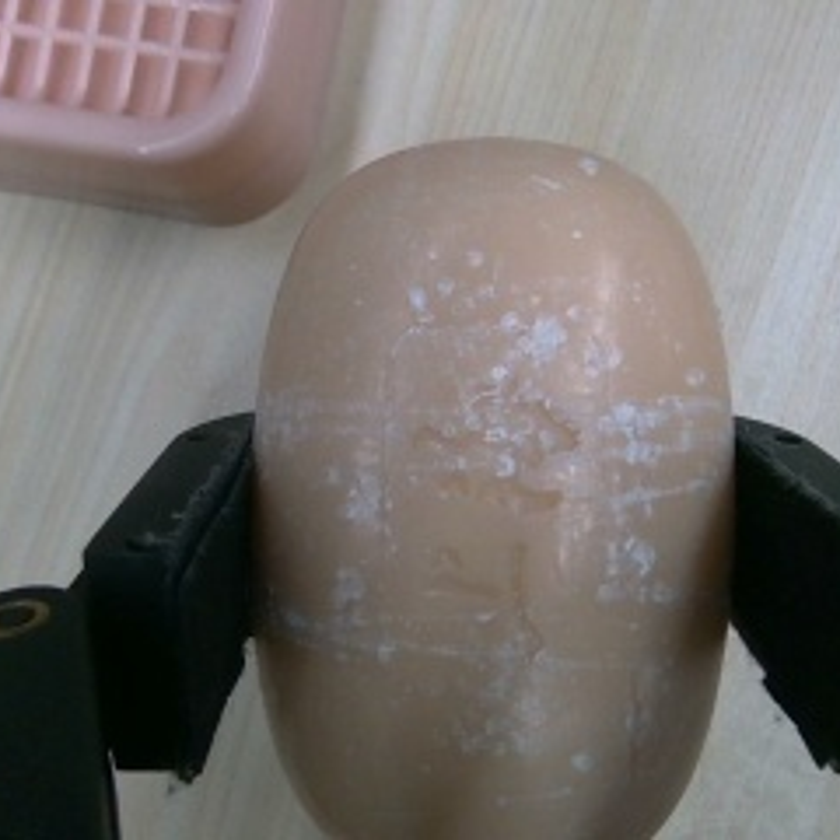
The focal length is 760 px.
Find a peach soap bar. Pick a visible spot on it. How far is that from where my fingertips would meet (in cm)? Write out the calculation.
Where the fingertips would meet: pixel (481, 470), depth ≈ 11.4 cm
Peach soap bar: pixel (495, 481), depth ≈ 7.3 cm
Forward = object depth − fingertip depth = 7.3 − 11.4 = -4.1 cm
Right of the fingertips ≈ -0.2 cm
Down from the fingertips ≈ -0.2 cm
Straight-line distance = √(forward² + right² + down²) = √((-4.1)² + (-0.2)² + (-0.2)²) = 4.1 cm
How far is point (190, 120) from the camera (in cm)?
12.7
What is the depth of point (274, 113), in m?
0.133
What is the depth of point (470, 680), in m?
0.073
